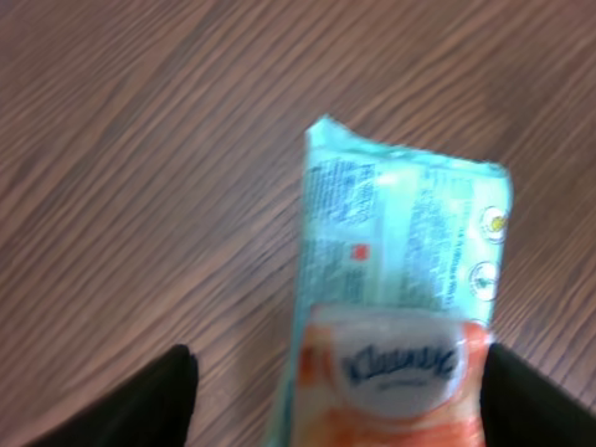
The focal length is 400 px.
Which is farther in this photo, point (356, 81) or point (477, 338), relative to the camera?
point (356, 81)

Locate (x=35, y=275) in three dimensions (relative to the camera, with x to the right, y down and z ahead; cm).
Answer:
(-15.3, 3.0, 24.8)

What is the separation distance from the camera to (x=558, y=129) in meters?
0.244

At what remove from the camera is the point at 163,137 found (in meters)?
0.256

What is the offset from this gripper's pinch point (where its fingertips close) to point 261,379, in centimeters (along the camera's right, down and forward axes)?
(-2.8, 5.5, 13.8)

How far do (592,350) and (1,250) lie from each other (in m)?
0.356

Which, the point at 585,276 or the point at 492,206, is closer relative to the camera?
the point at 492,206

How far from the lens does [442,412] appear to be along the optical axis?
4.05 inches

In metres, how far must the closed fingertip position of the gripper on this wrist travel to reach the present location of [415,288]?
0.049

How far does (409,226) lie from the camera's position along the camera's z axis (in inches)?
5.17

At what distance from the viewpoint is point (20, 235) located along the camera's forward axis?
0.827 feet

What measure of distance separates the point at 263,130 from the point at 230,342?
12.8 centimetres

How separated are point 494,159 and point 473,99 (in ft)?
0.134

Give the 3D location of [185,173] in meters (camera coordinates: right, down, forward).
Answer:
(-0.068, -0.031, 0.252)

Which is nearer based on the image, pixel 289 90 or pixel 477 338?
pixel 477 338

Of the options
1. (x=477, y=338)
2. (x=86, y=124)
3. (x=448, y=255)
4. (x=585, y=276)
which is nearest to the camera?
(x=477, y=338)

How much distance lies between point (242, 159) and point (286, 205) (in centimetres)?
3.9

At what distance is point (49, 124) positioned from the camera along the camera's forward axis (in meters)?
0.261

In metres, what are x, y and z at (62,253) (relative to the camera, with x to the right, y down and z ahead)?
(-0.138, 0.018, 0.249)

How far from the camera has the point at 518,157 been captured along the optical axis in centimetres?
24.2

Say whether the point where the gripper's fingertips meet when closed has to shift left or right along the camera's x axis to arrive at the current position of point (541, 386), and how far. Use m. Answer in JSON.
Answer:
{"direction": "right", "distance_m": 0.037}

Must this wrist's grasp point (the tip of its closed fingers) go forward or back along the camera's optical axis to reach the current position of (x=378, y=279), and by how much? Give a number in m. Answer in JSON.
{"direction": "forward", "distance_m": 0.037}

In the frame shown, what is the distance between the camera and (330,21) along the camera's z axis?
26.1 centimetres

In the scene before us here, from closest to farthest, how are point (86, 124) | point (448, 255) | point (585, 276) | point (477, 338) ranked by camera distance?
point (477, 338) → point (448, 255) → point (585, 276) → point (86, 124)

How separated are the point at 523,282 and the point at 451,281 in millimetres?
135

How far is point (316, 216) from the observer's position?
13.7 cm

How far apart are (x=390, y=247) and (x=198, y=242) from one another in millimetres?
145
